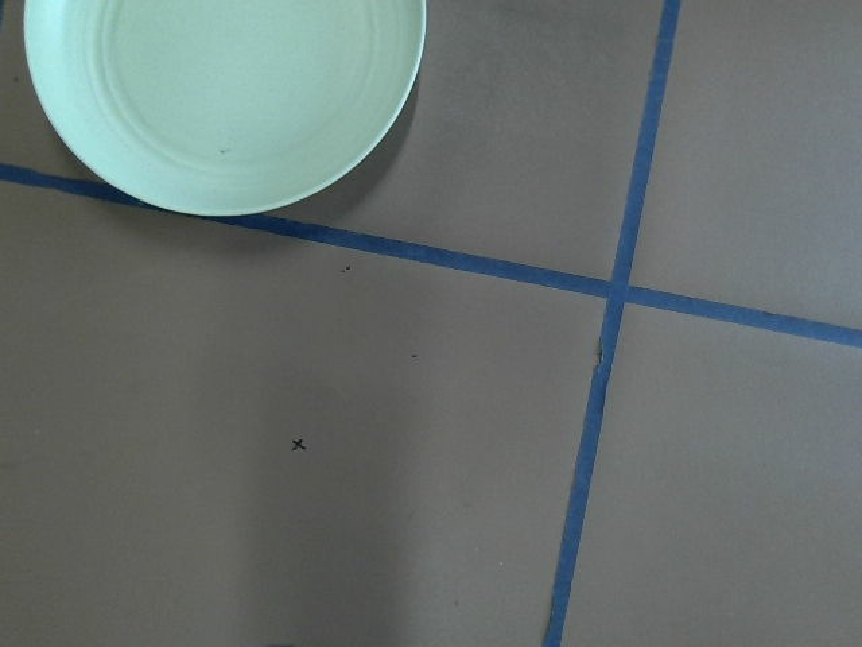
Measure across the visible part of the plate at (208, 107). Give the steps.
Physical span: about 20.1 cm
Edges: (43, 107), (400, 107)
Span in pixels = 400 - 43 = 357 px
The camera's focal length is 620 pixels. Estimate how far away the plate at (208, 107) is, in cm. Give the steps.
Depth = focal length * physical span / span in pixels = 620 * 20.1 / 357 = 34.9 cm
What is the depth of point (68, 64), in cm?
36.2
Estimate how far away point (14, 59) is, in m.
0.382
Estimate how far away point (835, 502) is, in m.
0.361
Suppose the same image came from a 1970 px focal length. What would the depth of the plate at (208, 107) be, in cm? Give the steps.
Depth = focal length * physical span / span in pixels = 1970 * 20.1 / 357 = 110.9 cm
